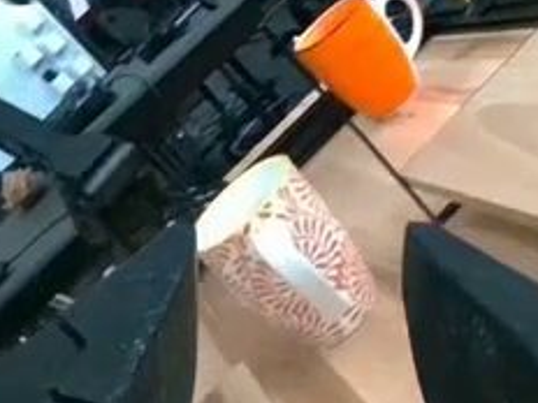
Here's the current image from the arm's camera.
1. If a photographer sorted just the white handle seen at x=272, y=239 and the orange mug seen at x=353, y=54 into near and far layers, would the orange mug seen at x=353, y=54 go in the foreground or the background?
a. the background
b. the foreground
a. the background
2. If this photo were flipped horizontally, which side of the white handle seen at x=272, y=239 would the orange mug seen at x=353, y=54 appear on, right or left?
a. left
b. right
a. left
3. If a robot correctly reported which side of the orange mug seen at x=353, y=54 the white handle seen at x=272, y=239 is on, what did it report, left or right?
a. right
b. left
b. left
